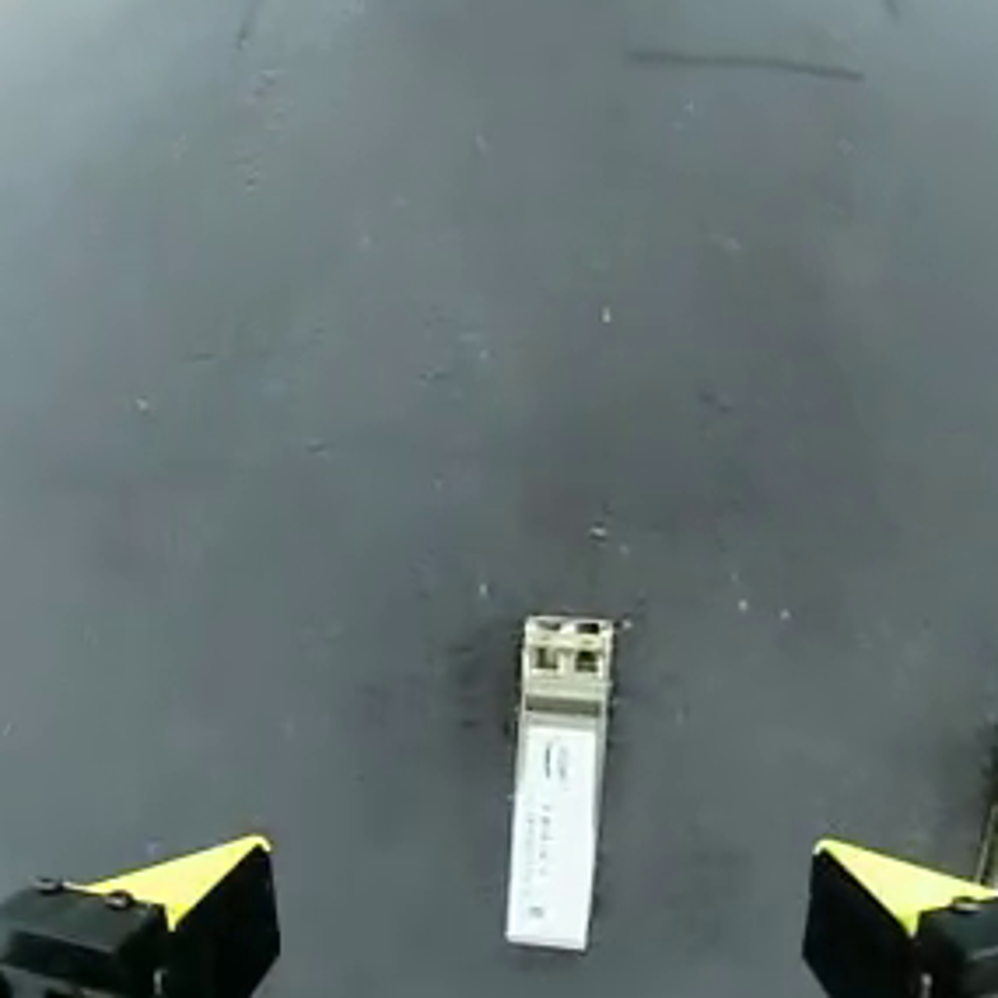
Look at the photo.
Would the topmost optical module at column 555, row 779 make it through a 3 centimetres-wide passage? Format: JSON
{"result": true}
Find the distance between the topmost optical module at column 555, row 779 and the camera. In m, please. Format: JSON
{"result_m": 0.12}
